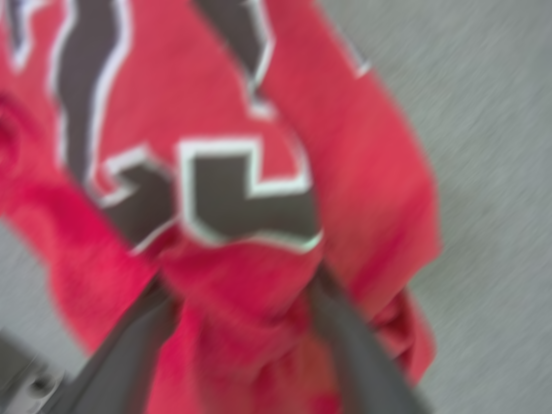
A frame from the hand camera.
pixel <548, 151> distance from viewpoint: 14.5 cm
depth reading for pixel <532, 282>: 15.6 cm
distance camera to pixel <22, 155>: 9.5 cm
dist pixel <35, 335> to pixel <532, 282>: 25.4 cm
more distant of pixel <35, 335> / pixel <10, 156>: pixel <35, 335>
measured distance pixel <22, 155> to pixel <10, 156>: 0.5 cm
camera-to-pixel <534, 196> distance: 14.7 cm
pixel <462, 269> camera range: 14.5 cm
